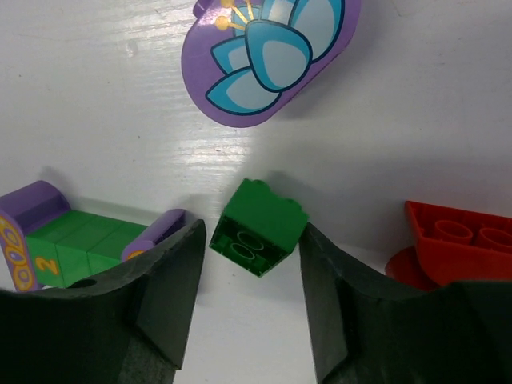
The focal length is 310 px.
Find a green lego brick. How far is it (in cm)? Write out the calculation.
Pixel: (42, 240)
Edges: (37, 277), (66, 212)
Size in the image = √((66 − 37)² + (277 − 212)²) = 71 px
Actual size ≈ 3.8 cm
Depth = focal length × actual size ÷ size in the image = 310 × 3.8 ÷ 71 = 16.6 cm
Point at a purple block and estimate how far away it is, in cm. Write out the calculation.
Pixel: (171, 222)
Edges: (122, 255), (185, 212)
Size in the image = √((185 − 122)² + (255 − 212)²) = 76 px
Actual size ≈ 3.7 cm
Depth = focal length × actual size ÷ size in the image = 310 × 3.7 ÷ 76 = 15.1 cm
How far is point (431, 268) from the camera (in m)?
0.111
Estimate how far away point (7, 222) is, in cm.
16.0
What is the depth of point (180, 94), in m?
0.142
